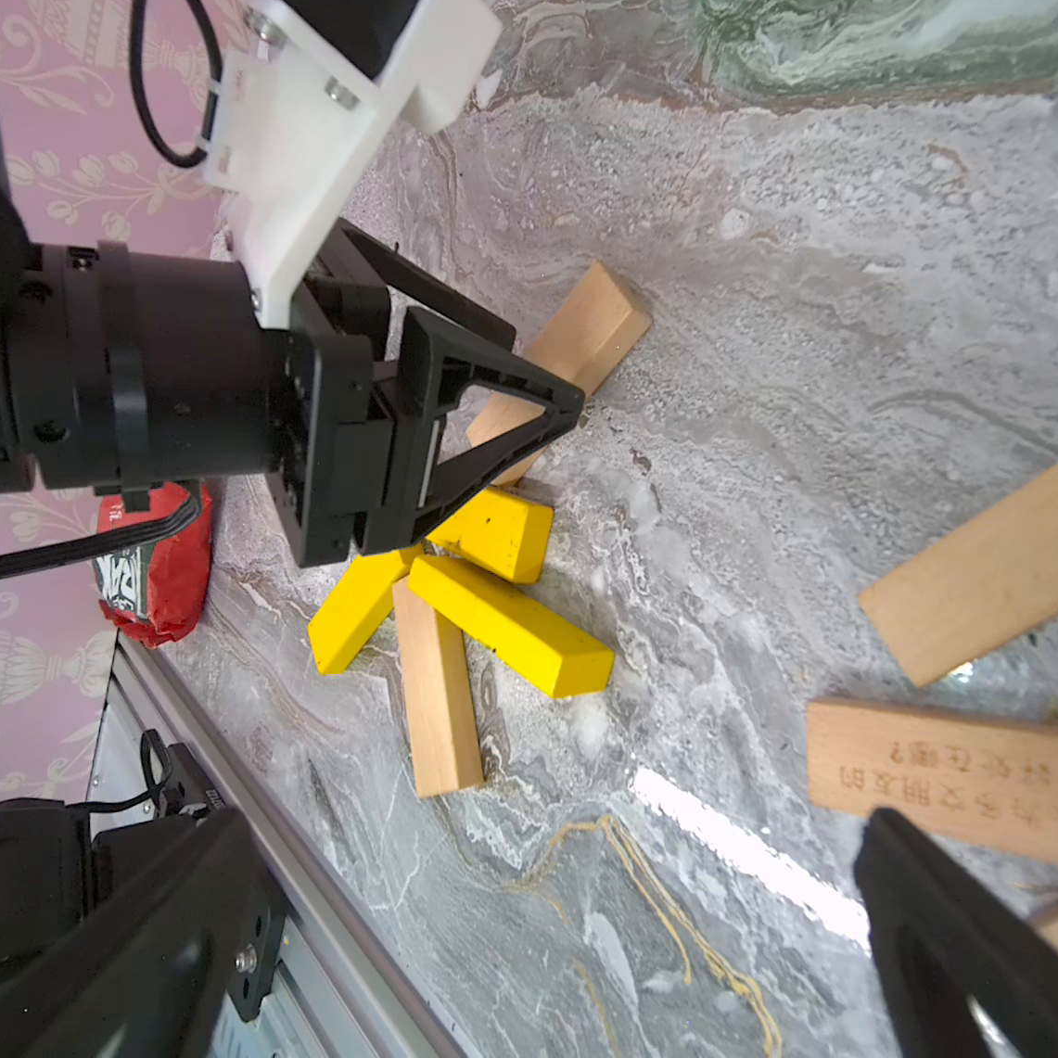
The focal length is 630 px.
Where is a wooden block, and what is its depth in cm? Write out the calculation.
Position in the image: (1006, 792)
Endpoints: (1002, 851), (1033, 723)
Size in the image = sqrt((1033 - 1002)^2 + (851 - 723)^2) = 132 px
Physical size ≈ 2.7 cm
Depth = focal length * physical size / size in the image = 630 * 2.7 / 132 = 12.9 cm
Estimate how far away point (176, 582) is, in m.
0.47
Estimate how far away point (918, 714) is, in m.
0.15
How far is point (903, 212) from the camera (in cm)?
17.8
